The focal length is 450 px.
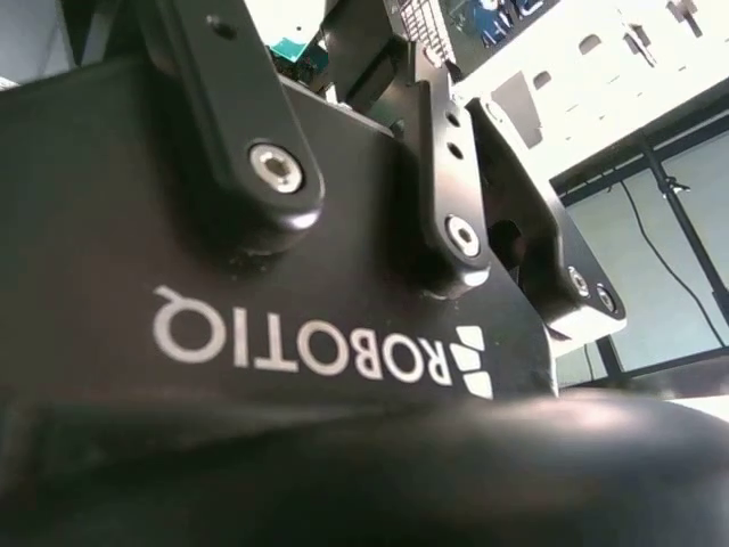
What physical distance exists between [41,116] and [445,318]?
0.236 feet

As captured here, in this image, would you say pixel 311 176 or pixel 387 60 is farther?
pixel 387 60

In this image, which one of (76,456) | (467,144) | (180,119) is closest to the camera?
(76,456)

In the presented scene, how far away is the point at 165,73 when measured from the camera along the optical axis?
71 mm

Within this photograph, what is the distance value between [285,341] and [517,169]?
3.90 inches

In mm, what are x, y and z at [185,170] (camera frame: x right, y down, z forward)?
(-26, -15, 68)

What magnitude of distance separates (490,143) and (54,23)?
0.313 meters

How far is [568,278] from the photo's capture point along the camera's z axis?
11.5 cm

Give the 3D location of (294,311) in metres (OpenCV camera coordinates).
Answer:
(-0.010, 0.006, 0.069)

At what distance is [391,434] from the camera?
6.2 centimetres

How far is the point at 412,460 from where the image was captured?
0.194ft

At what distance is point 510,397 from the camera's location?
8.7 cm

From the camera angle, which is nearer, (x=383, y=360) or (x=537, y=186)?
(x=383, y=360)

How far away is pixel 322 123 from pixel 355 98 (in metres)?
0.063

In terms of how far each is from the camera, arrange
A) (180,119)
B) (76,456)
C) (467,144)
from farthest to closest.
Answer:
(467,144), (180,119), (76,456)

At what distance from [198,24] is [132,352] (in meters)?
0.055

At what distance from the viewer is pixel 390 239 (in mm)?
89

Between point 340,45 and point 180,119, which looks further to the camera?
point 340,45

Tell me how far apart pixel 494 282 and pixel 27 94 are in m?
0.090

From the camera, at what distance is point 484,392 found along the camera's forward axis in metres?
0.084

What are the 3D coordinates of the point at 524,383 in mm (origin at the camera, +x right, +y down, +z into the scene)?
(33, 23, 92)

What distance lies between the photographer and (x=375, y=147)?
101 mm

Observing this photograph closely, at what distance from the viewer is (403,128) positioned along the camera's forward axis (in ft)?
0.369
